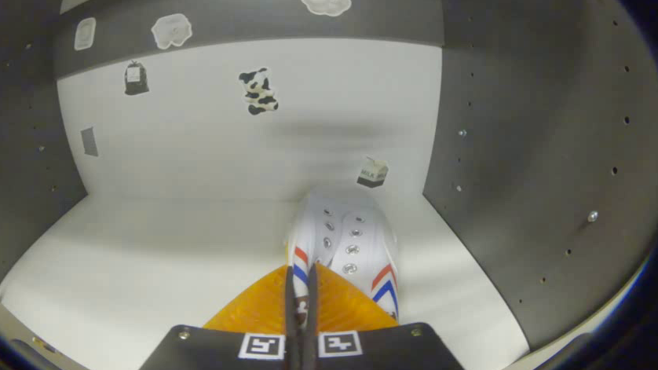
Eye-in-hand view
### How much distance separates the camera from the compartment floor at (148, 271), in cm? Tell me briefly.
The depth of the compartment floor at (148, 271) is 17.3 cm.

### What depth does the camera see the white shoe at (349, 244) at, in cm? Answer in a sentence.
Relative to the camera, the white shoe at (349, 244) sits at a depth of 16.6 cm.

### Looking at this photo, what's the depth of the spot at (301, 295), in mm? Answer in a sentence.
The spot at (301, 295) lies at roughly 120 mm from the camera.

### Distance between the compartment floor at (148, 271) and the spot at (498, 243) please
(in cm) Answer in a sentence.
The vector from the compartment floor at (148, 271) to the spot at (498, 243) has a length of 30.5 cm.

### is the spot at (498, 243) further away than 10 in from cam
No

